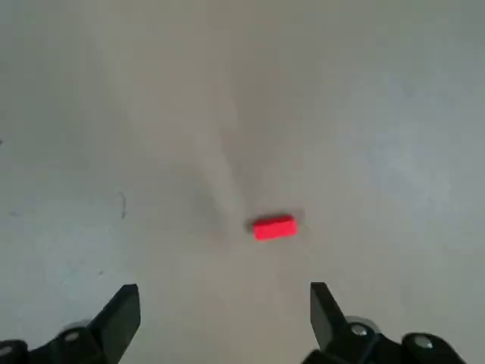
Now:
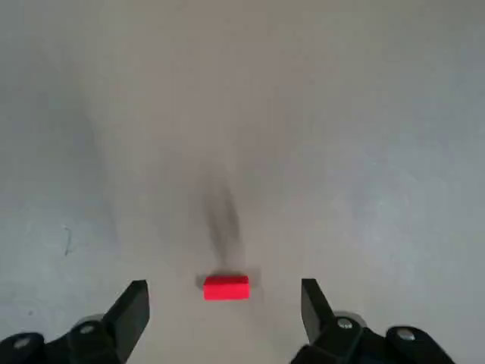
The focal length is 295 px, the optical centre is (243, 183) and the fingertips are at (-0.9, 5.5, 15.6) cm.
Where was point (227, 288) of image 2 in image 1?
[276, 227]
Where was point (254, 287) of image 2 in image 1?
[300, 224]
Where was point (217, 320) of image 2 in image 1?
[269, 259]
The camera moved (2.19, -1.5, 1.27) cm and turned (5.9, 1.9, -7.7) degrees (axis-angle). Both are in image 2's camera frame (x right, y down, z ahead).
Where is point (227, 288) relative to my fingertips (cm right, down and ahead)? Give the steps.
In image 1: (276, 227)
Lens distortion: small
Corrected for the turn = (276, 227) rotated by (-5.9, -1.9, 7.7) degrees = (258, 262)
Shift in x = 258 - 227 = 31 px
Pixels from centre = 258 - 243 = 15 px
Depth = (focal length · move right - pixels from centre · move ahead) / shift = (295 · 2.19 - 15 · 1.27) / 31 = (646.05 - 19.05) / 31 = 627 / 31 = 20.2 cm
Right of the camera = (x - centre x) · depth / focal length = (227 - 243) · 20.2 / 295 = -1.1 cm
Down from the camera = (y - centre y) · depth / focal length = (288 - 183) · 20.2 / 295 = 7.2 cm
From the fingertips = (right, down, depth) - fingertips = (-1.1, 7.2, 20.2) - (-0.9, 5.5, 15.6) = (-0.2, 1.7, 4.6) cm
Between the fingers? no
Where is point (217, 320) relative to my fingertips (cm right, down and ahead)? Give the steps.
In image 1: (269, 259)
Lens distortion: small
Corrected for the turn = (269, 259) rotated by (-5.9, -1.9, 7.7) degrees = (247, 294)
Shift in x = 247 - 217 = 30 px
Pixels from centre = 247 - 243 = 4 px
Depth = (focal length · move right - pixels from centre · move ahead) / shift = (295 · 2.19 - 4 · 1.27) / 30 = (646.05 - 5.08) / 30 = 640.97 / 30 = 21.4 cm
Right of the camera = (x - centre x) · depth / focal length = (217 - 243) · 21.4 / 295 = -1.9 cm
Down from the camera = (y - centre y) · depth / focal length = (320 - 183) · 21.4 / 295 = 9.9 cm
From the fingertips = (right, down, depth) - fingertips = (-1.9, 9.9, 21.4) - (-0.9, 5.5, 15.6) = (-1.0, 4.4, 5.8) cm
Between the fingers? no
